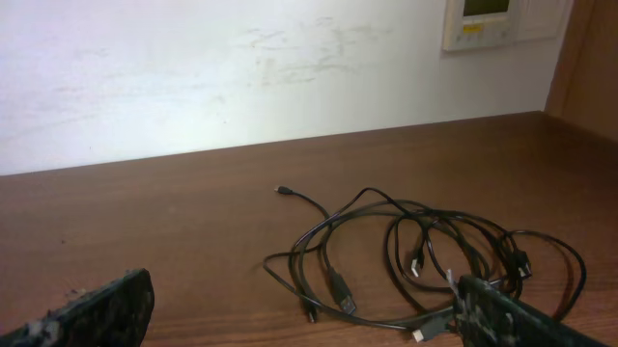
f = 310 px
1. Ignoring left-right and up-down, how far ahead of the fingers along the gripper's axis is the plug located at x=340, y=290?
14.5 cm or so.
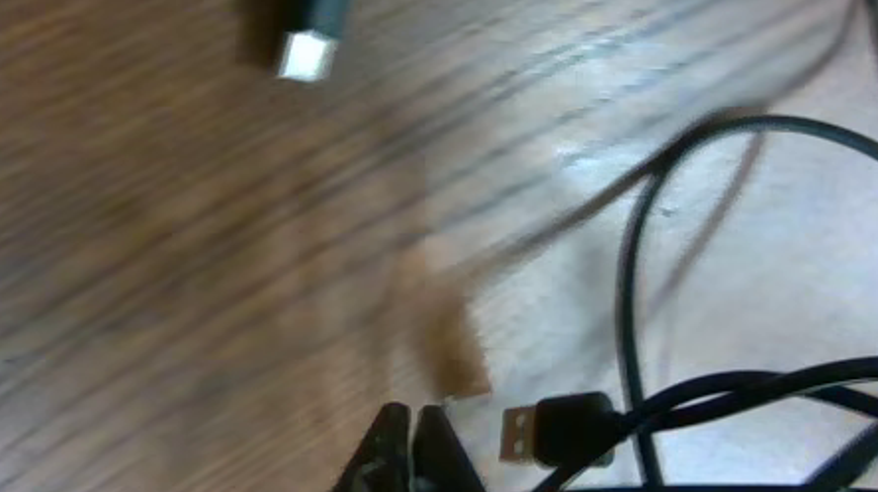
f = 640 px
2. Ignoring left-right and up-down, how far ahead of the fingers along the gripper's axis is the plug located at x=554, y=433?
4.5 cm or so.
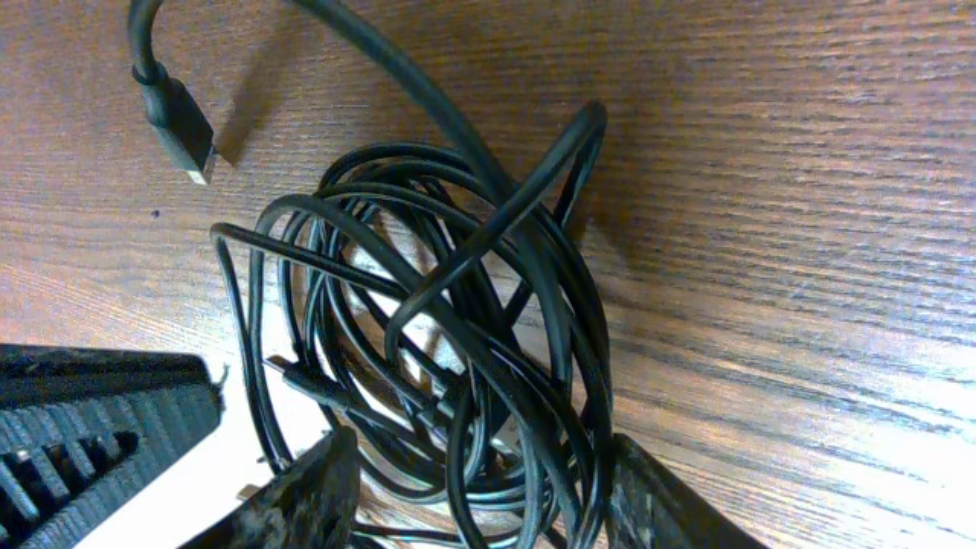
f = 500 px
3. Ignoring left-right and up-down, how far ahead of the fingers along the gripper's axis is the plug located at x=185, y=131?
7.6 cm or so.
